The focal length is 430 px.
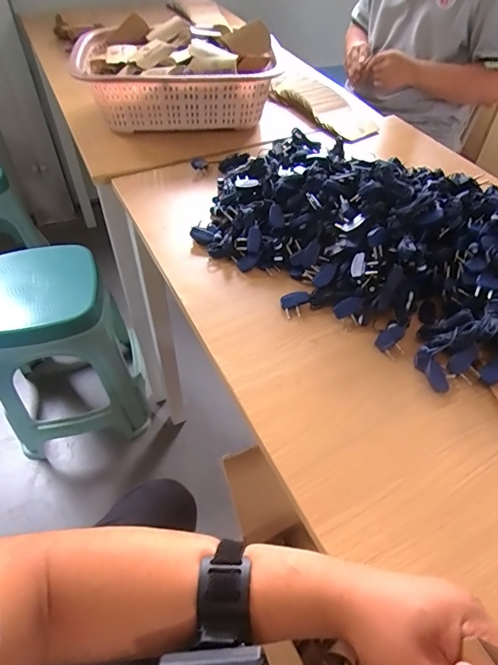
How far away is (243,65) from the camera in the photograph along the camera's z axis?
806 millimetres

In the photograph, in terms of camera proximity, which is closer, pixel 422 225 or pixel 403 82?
pixel 422 225

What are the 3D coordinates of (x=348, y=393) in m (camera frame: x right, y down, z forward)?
(0.108, 0.066, 0.467)

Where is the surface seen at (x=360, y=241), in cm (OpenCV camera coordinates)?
(13.5, -10.9, 52.2)

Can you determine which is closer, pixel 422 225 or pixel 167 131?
pixel 422 225

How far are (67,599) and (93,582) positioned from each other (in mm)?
21

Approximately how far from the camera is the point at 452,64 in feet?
3.706

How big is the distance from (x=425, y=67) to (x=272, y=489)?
1.100 metres

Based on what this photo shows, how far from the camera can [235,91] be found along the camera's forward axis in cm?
79.9

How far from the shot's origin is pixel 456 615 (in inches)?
10.43

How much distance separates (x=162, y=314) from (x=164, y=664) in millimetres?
849

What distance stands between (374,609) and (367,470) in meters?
0.146

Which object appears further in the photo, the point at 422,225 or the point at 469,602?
the point at 422,225

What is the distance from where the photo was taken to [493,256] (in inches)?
19.55

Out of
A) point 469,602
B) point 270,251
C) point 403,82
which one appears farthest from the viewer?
point 403,82

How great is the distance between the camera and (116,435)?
51.22 inches

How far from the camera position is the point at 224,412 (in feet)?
4.340

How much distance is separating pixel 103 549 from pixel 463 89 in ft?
4.327

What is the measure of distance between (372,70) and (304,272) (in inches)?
35.49

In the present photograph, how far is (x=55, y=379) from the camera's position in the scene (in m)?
1.545

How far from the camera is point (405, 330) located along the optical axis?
0.511 metres

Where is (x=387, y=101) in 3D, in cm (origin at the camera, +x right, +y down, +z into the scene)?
(39.9, -66.7, 124.5)

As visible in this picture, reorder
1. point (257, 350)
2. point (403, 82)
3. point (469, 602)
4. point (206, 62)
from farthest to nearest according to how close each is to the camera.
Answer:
point (403, 82) > point (206, 62) > point (257, 350) > point (469, 602)
